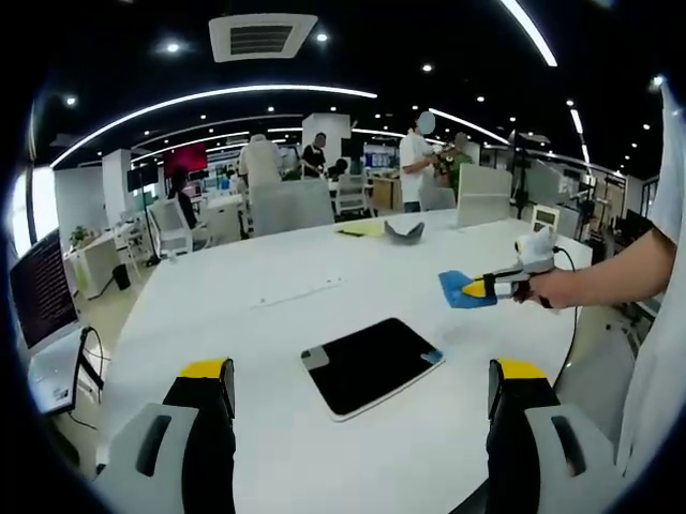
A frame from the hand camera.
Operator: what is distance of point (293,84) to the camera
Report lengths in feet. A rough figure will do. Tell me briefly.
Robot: I'd estimate 10 feet.
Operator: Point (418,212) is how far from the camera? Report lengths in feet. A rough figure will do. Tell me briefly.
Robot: 6 feet, roughly.
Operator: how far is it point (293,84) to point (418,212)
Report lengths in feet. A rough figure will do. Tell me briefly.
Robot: About 11 feet, straight-line.
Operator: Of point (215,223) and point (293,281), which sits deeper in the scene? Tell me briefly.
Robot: Point (215,223) is the more distant one.
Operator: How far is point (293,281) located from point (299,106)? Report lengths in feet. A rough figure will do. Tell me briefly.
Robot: The distance is about 19 feet.
